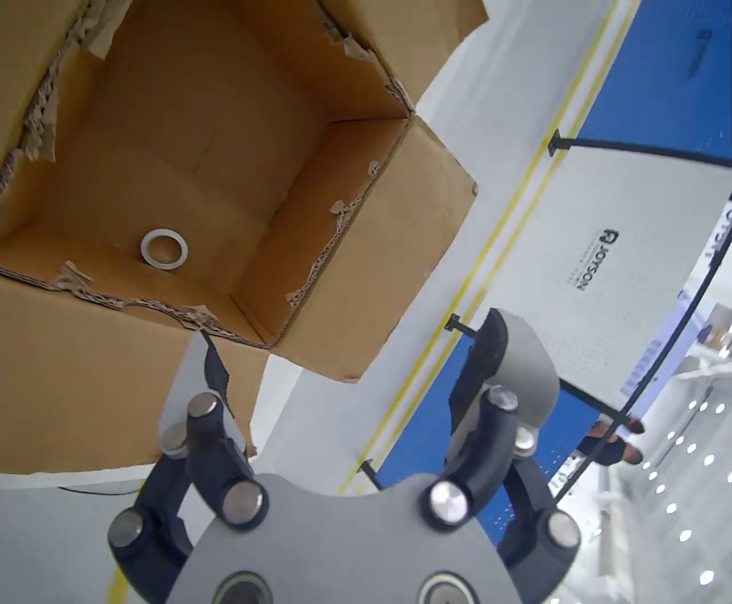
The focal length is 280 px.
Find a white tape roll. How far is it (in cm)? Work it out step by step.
Position in the image: (156, 233)
Edge pixels: (164, 229), (164, 269)
Size in the image = 269 - 229 = 40 px
Actual size ≈ 4.8 cm
Depth = focal length · actual size / size in the image = 280 · 4.8 / 40 = 33.6 cm
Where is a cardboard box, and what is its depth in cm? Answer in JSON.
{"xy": [265, 132], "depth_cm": 34.4}
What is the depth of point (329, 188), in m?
0.325
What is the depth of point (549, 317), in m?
1.513
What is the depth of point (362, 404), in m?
1.780
